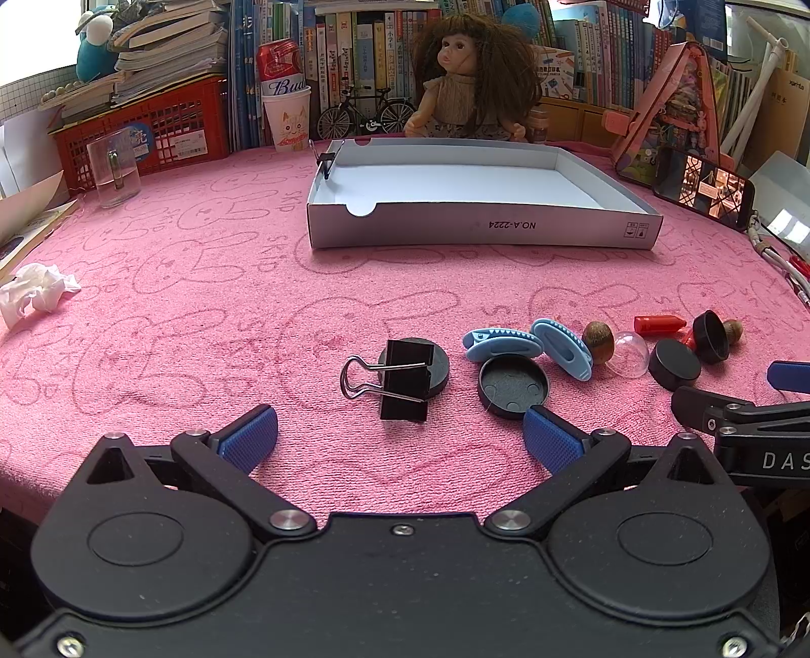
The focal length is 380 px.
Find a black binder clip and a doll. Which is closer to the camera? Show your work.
Black binder clip: pixel (403, 389), depth ≈ 15.4 cm
Doll: pixel (474, 67), depth ≈ 45.0 cm
Depths: 15.4 < 45.0
Closer to the camera: black binder clip
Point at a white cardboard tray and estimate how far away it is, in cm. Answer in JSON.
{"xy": [386, 190], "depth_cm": 36.2}
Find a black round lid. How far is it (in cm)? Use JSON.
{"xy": [513, 382], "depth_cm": 16.9}
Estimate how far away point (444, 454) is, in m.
0.146
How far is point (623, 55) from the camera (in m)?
0.518
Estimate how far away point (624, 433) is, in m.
0.150
